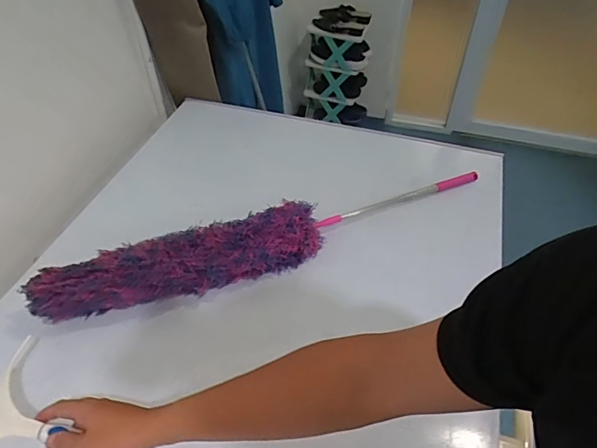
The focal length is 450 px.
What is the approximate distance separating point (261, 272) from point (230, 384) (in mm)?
306

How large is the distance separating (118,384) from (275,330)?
9.35 inches

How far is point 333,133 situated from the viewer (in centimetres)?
107.1

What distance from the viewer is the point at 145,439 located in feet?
1.549

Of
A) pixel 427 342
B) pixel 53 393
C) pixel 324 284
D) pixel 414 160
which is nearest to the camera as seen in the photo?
pixel 427 342

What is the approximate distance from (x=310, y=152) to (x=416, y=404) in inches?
32.15

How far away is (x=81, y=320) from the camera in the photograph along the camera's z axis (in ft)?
2.368

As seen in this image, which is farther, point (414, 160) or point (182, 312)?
point (414, 160)

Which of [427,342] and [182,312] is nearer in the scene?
[427,342]

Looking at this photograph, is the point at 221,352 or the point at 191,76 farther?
the point at 191,76

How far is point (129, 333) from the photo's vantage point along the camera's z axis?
704mm

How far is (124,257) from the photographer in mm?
693

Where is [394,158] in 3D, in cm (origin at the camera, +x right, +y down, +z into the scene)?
(23.3, -15.8, 108.4)

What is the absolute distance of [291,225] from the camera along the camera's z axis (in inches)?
30.08

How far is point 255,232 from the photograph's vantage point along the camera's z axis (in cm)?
74.9

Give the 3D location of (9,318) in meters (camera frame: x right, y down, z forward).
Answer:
(-0.460, 0.150, 0.726)

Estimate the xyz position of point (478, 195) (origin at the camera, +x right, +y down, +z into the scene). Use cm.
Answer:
(36.7, -5.9, 91.2)

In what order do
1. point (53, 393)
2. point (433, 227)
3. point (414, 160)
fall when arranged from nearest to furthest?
point (53, 393)
point (433, 227)
point (414, 160)

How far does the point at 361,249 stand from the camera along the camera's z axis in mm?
837

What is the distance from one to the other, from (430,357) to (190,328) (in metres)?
0.437

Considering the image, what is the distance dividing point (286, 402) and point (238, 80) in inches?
40.23

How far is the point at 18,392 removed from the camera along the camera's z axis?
65.0 cm

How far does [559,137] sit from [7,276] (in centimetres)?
244.8
